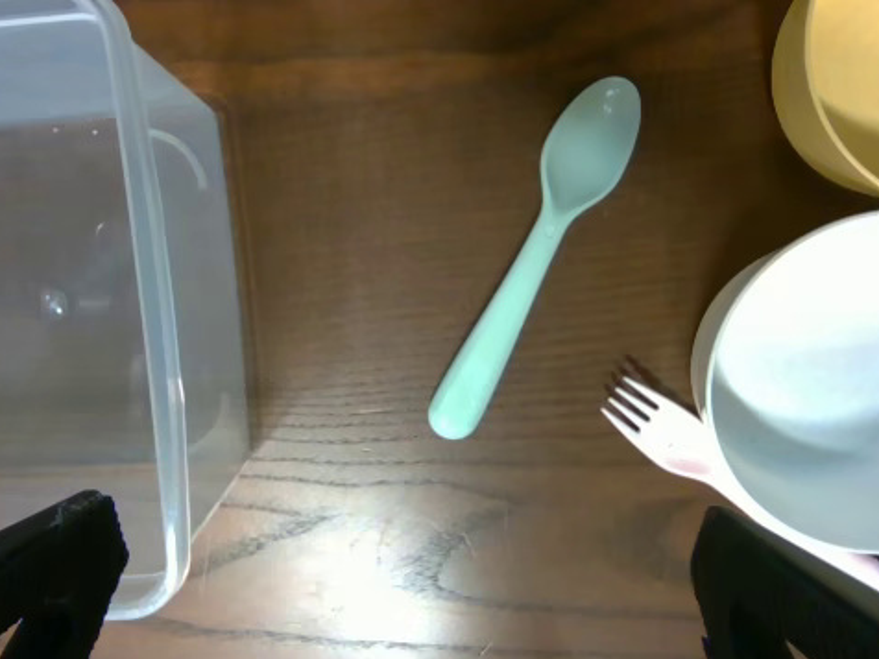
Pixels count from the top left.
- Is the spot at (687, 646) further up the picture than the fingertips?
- No
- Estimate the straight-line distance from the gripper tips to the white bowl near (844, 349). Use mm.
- 239 mm
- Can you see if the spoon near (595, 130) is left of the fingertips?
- No
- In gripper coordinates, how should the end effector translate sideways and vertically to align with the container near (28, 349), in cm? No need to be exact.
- Left: 17 cm / down: 5 cm
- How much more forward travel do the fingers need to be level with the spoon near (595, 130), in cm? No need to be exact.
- 18 cm
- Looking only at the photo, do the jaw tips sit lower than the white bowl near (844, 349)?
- Yes
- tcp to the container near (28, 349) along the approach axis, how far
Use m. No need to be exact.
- 0.18 m
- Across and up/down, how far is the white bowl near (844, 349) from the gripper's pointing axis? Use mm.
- Right: 183 mm / down: 38 mm
